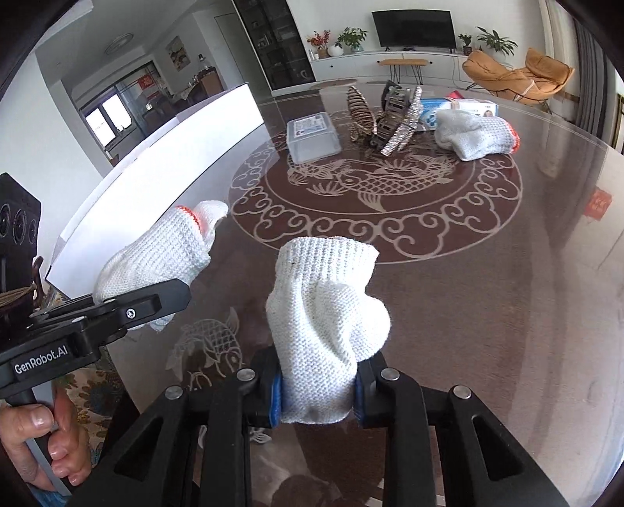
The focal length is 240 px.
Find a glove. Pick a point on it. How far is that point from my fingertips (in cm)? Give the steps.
Where the fingertips would meet: at (317, 333), depth ≈ 12.9 cm
Glove: at (326, 326), depth ≈ 8.4 cm
Ahead = object depth - fingertip depth = 8.4 - 12.9 = -4.5 cm
Right of the fingertips ≈ 0.3 cm
Down from the fingertips ≈ -1.5 cm
Straight-line distance = sqrt(ahead^2 + right^2 + down^2) = sqrt((-4.5)^2 + 0.3^2 + (-1.5)^2) = 4.8 cm
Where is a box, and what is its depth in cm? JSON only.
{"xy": [482, 108], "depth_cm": 20.4}
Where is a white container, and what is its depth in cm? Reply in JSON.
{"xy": [311, 136], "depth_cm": 23.9}
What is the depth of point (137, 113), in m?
3.251
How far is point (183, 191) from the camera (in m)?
0.338
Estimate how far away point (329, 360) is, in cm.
7.9
